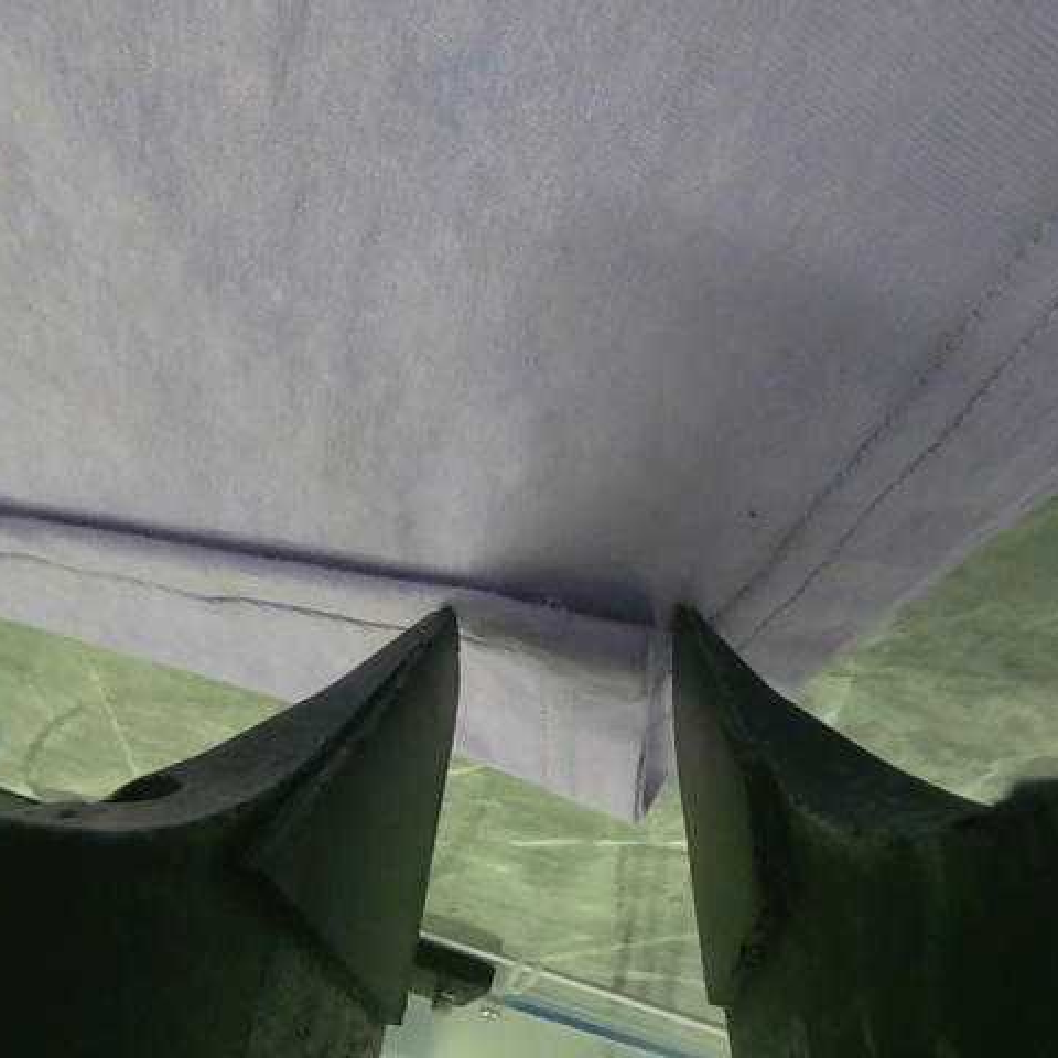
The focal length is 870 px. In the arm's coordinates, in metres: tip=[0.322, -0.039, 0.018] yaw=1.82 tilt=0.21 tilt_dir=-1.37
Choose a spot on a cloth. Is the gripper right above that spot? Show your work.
Cloth: pixel (616, 309)
Where the gripper would land: (568, 610)
Gap right in the image ~ 0.008 m
Gap up in the image ~ 0.062 m
Image right, in the arm's axes = (cos(yaw), sin(yaw)) = (cos(1.82), sin(1.82)) = (-0.247, 0.969)
Image up, in the arm's axes = (-sin(yaw), cos(yaw)) = (-0.969, -0.247)
Move = gap right * image right + gap up * image up = 0.008 * (-0.247, 0.969) + 0.062 * (-0.969, -0.247) = (-0.062, -0.008) m
Goal = tip + move = (0.322, -0.039) + (-0.062, -0.008) = (0.260, -0.047) m
Length of the move = sqrt((-0.062)**2 + (-0.008)**2) = 0.063 m
Lined up (within 0.02 m)? 0.063 >= 0.02, so no
